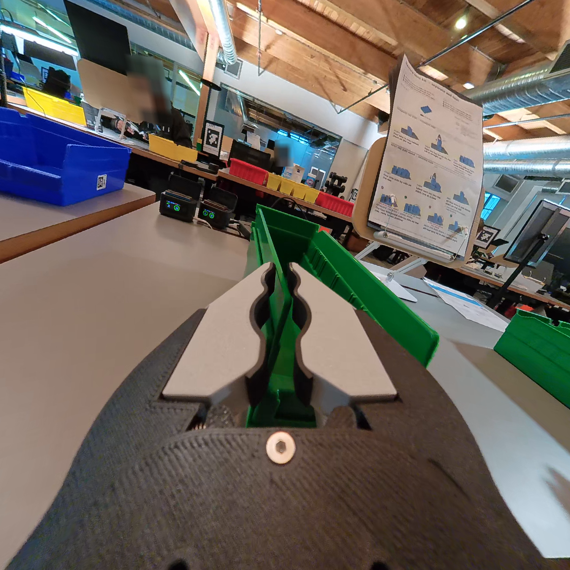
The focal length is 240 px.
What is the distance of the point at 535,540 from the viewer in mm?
190

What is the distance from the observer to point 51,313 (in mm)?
223

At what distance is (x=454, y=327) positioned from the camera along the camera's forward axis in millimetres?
580

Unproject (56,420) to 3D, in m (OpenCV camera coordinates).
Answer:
(-0.146, 0.087, 0.153)

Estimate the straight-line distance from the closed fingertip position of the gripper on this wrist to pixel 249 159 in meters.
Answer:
2.665

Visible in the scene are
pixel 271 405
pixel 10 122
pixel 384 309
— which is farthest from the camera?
pixel 10 122

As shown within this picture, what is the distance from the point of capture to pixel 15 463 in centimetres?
13.0

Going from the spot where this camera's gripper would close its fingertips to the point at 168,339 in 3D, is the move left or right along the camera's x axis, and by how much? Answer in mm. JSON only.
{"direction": "left", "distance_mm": 39}

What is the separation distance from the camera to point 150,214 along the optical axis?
1.815ft

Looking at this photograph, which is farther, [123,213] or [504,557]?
[123,213]

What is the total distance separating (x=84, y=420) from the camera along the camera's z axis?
15.8 centimetres

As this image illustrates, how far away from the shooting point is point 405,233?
0.551 m

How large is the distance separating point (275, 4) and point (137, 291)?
6.034m

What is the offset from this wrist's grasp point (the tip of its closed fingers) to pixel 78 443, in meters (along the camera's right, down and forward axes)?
(-0.127, 0.112, -0.006)

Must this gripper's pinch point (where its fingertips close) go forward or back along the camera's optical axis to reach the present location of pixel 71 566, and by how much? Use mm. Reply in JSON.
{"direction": "back", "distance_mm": 116}

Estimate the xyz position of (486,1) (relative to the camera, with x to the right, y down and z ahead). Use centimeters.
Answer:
(206.3, -290.3, 245.3)

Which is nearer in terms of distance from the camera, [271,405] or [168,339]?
[168,339]

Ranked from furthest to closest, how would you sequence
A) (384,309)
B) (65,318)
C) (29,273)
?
1. (29,273)
2. (65,318)
3. (384,309)

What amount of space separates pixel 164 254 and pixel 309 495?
1.394 ft

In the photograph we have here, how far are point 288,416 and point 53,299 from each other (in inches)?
10.24

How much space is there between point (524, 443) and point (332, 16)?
607.9cm

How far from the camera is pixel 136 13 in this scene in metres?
4.819

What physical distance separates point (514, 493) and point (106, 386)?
0.369 meters

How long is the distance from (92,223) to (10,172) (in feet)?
0.375

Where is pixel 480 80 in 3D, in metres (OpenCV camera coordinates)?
(3.112, -3.244, 3.801)

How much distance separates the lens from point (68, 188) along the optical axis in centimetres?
40.6
